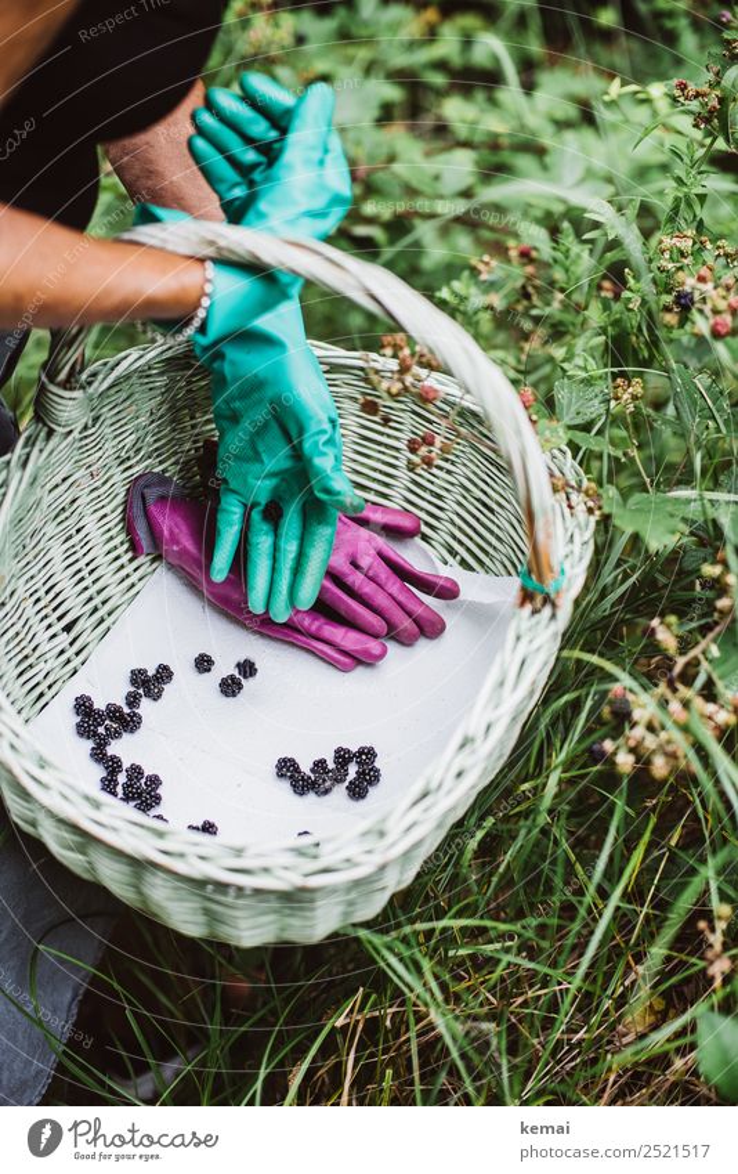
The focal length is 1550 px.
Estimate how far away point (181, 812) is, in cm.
110.6
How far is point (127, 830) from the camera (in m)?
0.91
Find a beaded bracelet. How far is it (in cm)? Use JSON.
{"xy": [195, 315], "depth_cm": 102.3}
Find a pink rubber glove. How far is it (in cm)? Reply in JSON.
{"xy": [343, 587], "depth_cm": 119.2}
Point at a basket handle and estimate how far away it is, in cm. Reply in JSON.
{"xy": [419, 328], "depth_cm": 91.7}
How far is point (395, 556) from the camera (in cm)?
120.1
